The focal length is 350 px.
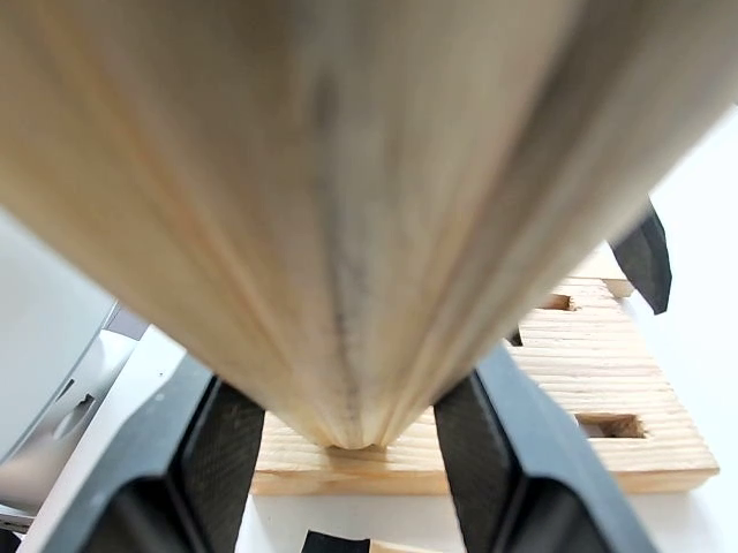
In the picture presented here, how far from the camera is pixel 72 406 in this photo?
18.4 cm

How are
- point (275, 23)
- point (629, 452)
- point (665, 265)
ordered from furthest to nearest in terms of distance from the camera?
point (665, 265) → point (629, 452) → point (275, 23)

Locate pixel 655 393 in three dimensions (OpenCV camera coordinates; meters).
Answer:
(0.121, 0.040, 0.144)

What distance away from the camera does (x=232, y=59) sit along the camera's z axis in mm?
30

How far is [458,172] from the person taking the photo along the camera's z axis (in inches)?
1.50

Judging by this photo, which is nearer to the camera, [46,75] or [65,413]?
[46,75]

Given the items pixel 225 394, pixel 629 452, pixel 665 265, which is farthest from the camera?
pixel 665 265

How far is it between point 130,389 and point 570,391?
22.5 centimetres

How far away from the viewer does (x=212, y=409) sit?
0.063 metres

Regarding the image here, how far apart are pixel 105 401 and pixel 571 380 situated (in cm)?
23.7

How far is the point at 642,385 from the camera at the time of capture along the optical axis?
14.6 centimetres

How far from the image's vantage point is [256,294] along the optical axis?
0.050 m

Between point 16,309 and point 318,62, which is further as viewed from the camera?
point 16,309

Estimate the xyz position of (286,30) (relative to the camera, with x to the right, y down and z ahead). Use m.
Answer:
(-0.006, -0.022, 0.029)

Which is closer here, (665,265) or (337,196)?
(337,196)

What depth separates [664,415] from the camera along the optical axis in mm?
138

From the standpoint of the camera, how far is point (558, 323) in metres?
0.169

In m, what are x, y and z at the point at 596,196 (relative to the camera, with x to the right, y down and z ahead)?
(0.029, -0.012, 0.042)

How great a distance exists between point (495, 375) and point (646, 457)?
4.28 inches

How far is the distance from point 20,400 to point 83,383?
0.151 feet

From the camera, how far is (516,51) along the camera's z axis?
0.101 ft

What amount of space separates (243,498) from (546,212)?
77mm

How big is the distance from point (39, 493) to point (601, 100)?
25.8 cm
